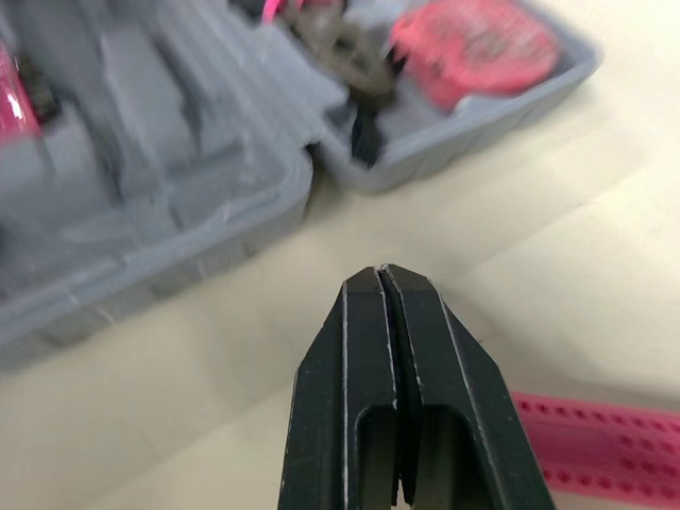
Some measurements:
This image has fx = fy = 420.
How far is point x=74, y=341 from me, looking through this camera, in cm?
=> 10.6
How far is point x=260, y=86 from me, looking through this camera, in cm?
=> 14.1
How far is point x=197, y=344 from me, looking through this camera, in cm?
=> 10.9
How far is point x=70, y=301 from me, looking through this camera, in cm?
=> 10.0
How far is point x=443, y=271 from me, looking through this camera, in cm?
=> 12.4
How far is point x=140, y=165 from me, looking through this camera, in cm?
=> 12.9
